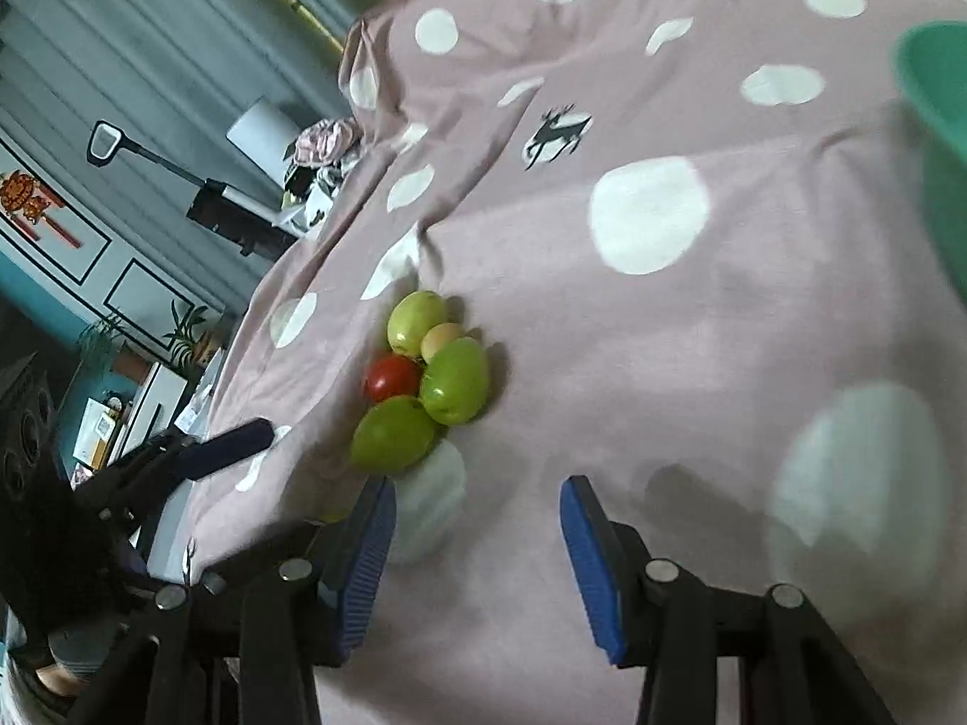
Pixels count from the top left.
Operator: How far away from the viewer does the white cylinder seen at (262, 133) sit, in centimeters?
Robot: Looks like 95.5 centimeters.
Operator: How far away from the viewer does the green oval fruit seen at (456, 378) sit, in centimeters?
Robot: Looks like 19.8 centimeters.
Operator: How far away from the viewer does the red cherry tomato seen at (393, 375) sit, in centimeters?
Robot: Looks like 24.4 centimeters.
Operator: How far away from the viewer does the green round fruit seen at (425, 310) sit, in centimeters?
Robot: Looks like 24.8 centimeters.
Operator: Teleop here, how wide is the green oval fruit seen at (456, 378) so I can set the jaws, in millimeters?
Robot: Probably around 32 millimeters.
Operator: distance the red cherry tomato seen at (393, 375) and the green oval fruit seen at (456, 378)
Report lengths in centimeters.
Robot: Just about 6.0 centimeters.
